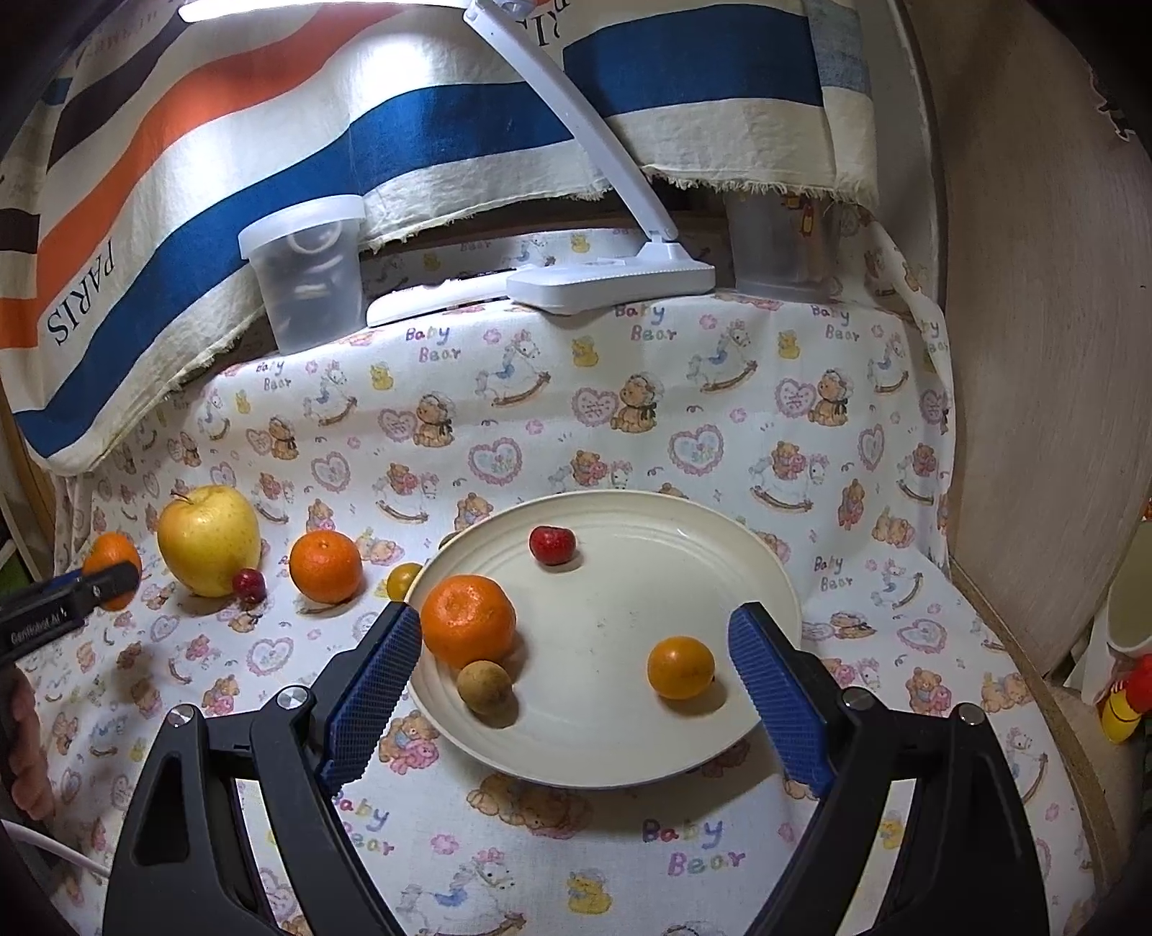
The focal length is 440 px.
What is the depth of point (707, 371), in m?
0.263
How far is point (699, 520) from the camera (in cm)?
26.4
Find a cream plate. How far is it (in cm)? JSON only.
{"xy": [662, 567], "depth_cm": 25.0}
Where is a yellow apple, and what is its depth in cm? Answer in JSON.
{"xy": [209, 531], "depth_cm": 22.7}
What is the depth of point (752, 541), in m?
0.235
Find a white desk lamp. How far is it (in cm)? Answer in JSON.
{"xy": [662, 271], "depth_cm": 24.9}
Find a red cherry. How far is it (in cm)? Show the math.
Pixel: (554, 544)
Opposite edges: (529, 545), (576, 545)
Span in the image = 576 − 529 = 47 px
True span ≈ 2.8 cm
Depth = focal length × true span ÷ span in the image = 440 × 2.8 ÷ 47 = 26.2 cm
